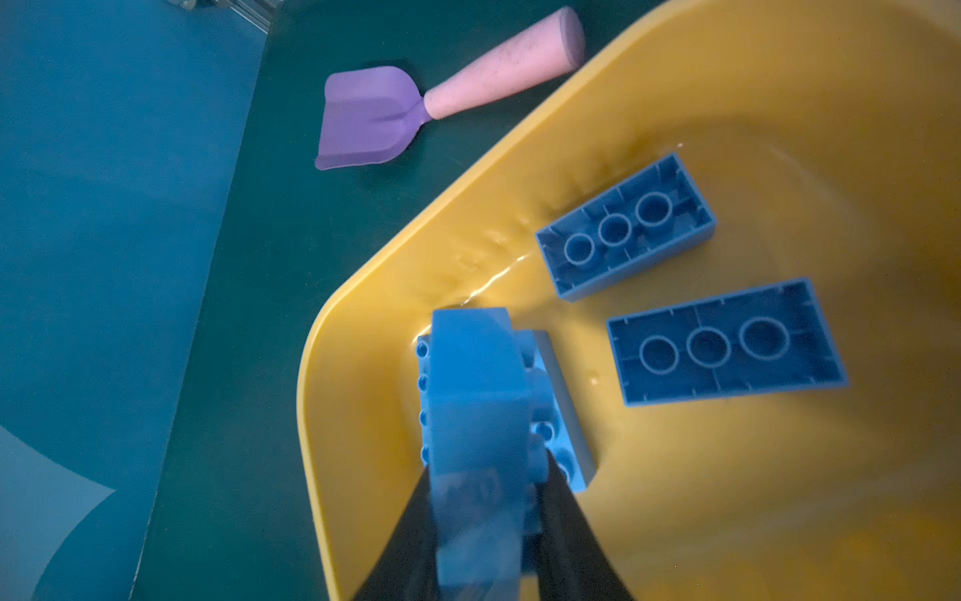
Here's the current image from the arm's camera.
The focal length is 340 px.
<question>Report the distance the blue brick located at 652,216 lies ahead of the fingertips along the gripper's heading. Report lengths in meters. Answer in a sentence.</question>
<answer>In the gripper's forward direction, the gap from the tips to the blue brick located at 652,216 measures 0.071 meters.</answer>
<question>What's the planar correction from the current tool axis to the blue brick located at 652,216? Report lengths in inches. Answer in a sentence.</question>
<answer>The gripper should go 2.8 inches to the right and 1.8 inches up.</answer>
